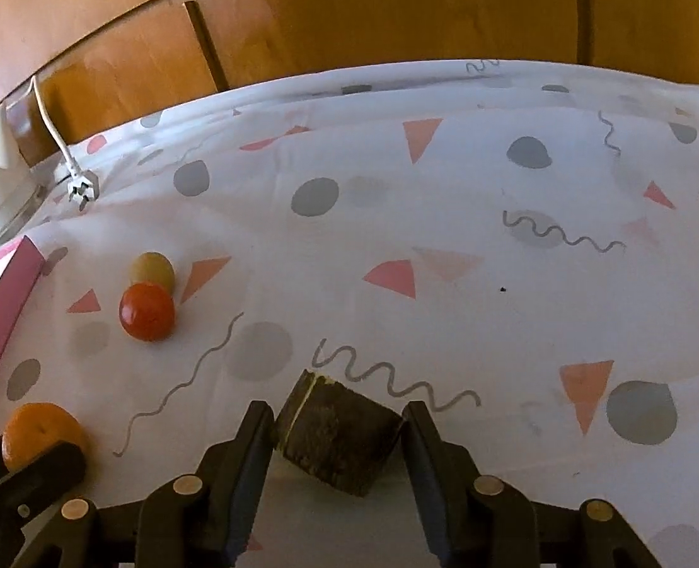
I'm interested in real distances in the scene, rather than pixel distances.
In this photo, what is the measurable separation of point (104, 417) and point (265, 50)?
0.36 meters

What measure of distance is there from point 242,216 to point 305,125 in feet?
0.41

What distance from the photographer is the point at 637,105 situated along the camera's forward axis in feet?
0.84

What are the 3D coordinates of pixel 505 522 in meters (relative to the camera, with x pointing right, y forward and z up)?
(0.031, 0.062, -0.046)

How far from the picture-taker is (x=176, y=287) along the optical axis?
0.645 ft

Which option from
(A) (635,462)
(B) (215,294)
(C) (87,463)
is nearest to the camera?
(A) (635,462)

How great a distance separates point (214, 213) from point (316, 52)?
21.9cm

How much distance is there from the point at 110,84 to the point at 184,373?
1.344ft

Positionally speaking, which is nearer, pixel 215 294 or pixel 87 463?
pixel 87 463

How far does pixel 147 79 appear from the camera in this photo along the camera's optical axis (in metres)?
0.36

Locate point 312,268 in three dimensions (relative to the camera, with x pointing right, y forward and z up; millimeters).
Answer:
(-18, 188, 8)

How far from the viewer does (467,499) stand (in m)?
0.07

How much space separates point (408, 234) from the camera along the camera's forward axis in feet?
0.63

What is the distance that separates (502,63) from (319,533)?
0.38m

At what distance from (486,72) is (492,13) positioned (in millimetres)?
67

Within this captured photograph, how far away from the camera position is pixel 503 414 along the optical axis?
120 millimetres

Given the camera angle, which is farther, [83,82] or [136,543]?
[83,82]

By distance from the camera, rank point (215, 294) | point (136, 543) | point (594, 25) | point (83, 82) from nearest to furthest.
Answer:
1. point (136, 543)
2. point (215, 294)
3. point (594, 25)
4. point (83, 82)

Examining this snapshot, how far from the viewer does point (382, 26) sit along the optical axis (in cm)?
31.3

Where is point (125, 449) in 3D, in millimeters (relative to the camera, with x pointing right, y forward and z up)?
(-91, 129, -66)

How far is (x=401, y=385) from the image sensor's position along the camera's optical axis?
136 mm

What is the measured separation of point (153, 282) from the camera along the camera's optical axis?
179 millimetres

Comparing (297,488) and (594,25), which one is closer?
(297,488)
